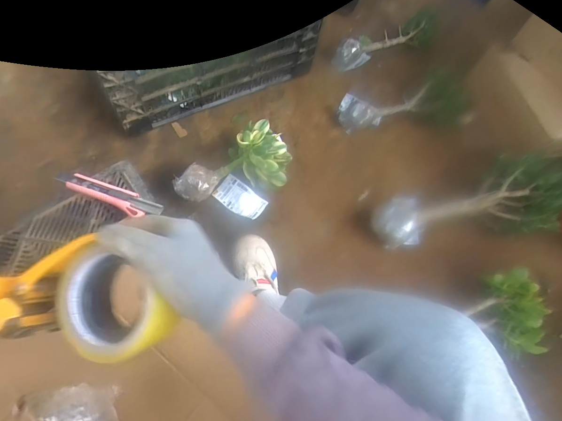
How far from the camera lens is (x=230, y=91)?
90.5 cm

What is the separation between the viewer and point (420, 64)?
1.037 m

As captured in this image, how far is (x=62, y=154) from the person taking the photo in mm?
759

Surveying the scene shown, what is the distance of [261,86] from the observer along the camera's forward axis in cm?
95.2

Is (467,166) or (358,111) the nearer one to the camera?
(358,111)

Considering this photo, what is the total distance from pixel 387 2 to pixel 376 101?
0.397 metres

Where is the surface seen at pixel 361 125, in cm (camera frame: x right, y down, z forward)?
(23.2, -24.5, 89.9)

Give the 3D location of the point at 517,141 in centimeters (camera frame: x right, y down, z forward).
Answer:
(62.1, -18.1, 82.1)

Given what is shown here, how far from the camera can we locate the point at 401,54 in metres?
1.067

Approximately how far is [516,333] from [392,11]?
3.448 ft

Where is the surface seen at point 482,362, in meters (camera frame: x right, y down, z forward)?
(0.177, 0.134, 0.275)

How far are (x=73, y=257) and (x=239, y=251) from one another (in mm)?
469

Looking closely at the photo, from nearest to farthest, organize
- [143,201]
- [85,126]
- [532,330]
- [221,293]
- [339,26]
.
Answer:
[221,293], [143,201], [532,330], [85,126], [339,26]

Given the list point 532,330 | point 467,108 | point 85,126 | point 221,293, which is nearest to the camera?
point 221,293

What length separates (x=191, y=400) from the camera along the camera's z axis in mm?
369

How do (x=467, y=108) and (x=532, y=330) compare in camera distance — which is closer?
(x=532, y=330)

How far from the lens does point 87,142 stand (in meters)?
0.798

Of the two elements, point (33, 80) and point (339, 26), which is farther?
point (339, 26)

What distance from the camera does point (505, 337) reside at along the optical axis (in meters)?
0.743

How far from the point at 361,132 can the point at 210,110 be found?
1.466 feet

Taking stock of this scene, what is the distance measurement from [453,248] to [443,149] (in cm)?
47.4

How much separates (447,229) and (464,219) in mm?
78

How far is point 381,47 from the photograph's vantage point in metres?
1.045
